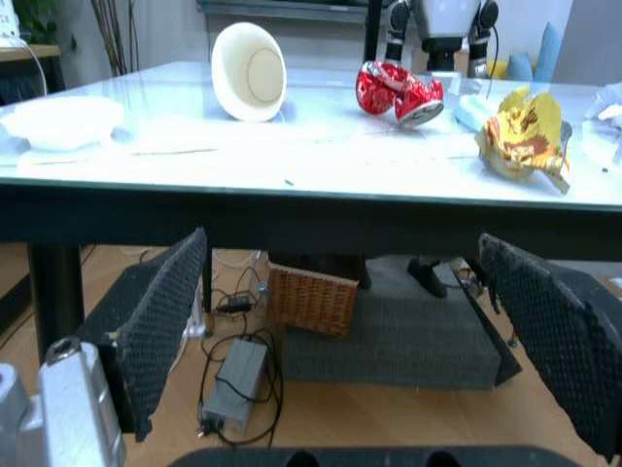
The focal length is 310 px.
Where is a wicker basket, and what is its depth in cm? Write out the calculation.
Position in the image: (309, 301)
Endpoints: (270, 292), (353, 310)
Span in the image = sqrt((353 - 270)^2 + (310 - 292)^2) = 85 px
Physical span: about 28.3 cm
Depth = focal length * physical span / span in the image = 310 * 28.3 / 85 = 103.2 cm
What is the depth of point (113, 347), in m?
0.066
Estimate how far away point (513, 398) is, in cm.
107.9
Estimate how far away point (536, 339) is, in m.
0.091
